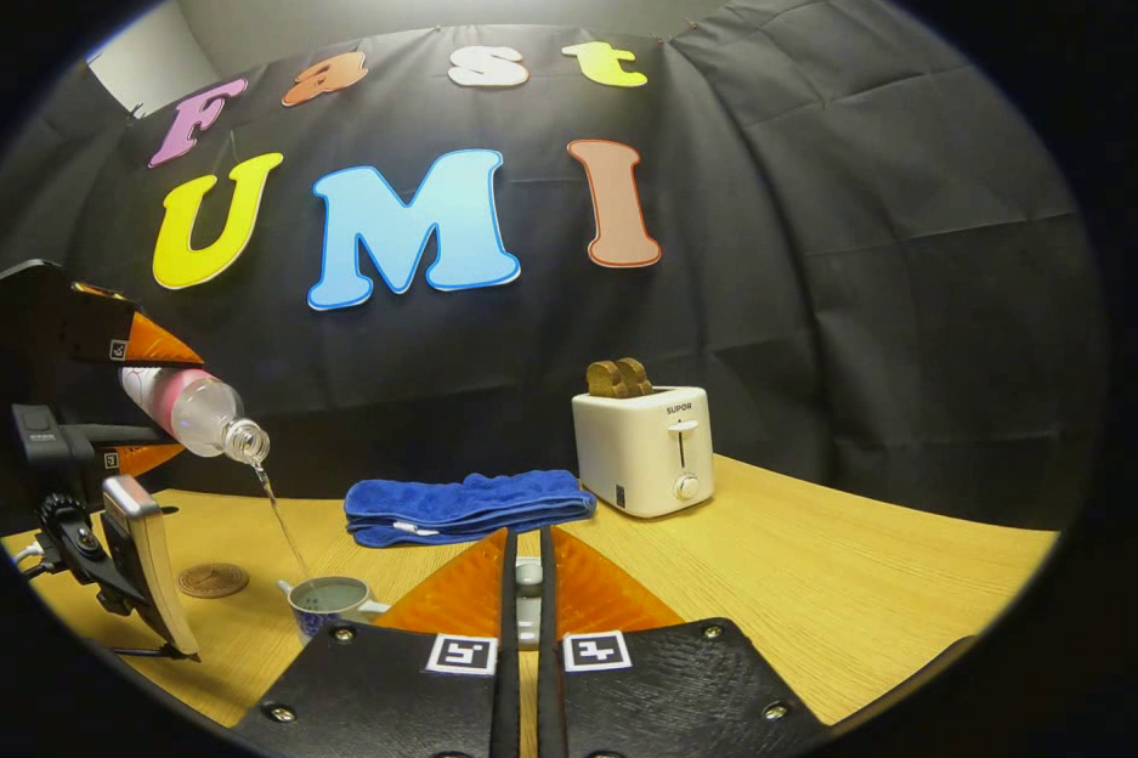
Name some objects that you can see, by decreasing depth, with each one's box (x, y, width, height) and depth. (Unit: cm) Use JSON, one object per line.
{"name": "brown letter I", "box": [567, 140, 94, 127], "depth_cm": 69.7}
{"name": "blue letter M", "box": [307, 149, 213, 161], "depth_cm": 65.9}
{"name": "blue towel", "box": [344, 470, 252, 77], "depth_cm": 44.6}
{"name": "white toaster", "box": [572, 386, 142, 131], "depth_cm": 40.9}

